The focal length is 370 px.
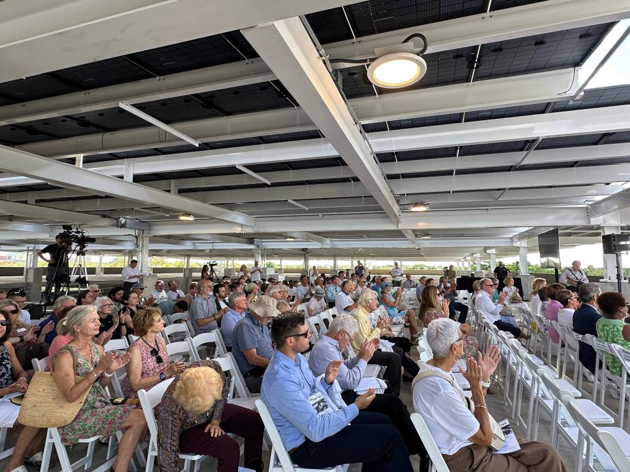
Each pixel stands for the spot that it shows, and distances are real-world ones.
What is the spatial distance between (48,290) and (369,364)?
6.05 meters

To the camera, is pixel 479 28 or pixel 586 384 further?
pixel 586 384

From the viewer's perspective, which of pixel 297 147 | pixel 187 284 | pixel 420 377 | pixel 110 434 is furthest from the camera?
pixel 187 284

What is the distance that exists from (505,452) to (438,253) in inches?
1052

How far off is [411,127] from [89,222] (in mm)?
9801

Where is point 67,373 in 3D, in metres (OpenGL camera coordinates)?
(-1.53, -0.85, -2.28)

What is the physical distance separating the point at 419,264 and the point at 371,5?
154ft

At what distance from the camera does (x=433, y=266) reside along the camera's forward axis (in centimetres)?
5151

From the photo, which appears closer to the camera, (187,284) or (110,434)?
(110,434)

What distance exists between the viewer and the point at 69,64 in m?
2.58

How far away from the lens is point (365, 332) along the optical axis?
3.99 m

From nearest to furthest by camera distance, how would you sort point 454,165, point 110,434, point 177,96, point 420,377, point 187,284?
point 420,377, point 110,434, point 177,96, point 454,165, point 187,284

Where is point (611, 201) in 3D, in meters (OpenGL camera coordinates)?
(6.54, 0.77, -8.01)

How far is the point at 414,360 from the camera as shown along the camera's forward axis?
5.61m

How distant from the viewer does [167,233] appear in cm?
1313

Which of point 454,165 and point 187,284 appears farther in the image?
point 187,284

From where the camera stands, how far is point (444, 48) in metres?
2.75

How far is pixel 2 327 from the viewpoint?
8.75 ft

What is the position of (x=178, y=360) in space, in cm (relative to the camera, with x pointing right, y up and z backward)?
(-123, -112, -331)

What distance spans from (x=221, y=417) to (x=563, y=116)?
4.67 metres

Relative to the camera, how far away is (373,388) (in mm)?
3041

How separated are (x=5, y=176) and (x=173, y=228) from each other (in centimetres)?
648

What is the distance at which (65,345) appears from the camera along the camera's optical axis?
239cm
